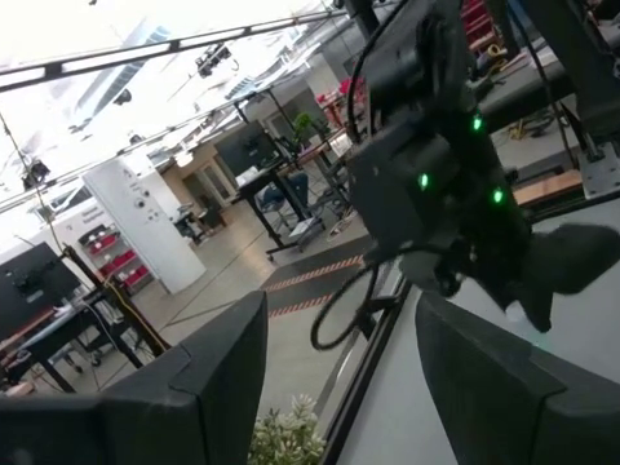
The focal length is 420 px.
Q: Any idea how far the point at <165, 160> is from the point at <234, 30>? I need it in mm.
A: The real-world distance between the point at <165, 160> and the point at <234, 30> is approximately 1751 millimeters.
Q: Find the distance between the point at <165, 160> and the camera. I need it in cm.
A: The point at <165, 160> is at a depth of 520.1 centimeters.
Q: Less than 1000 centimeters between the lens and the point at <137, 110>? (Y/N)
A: Y
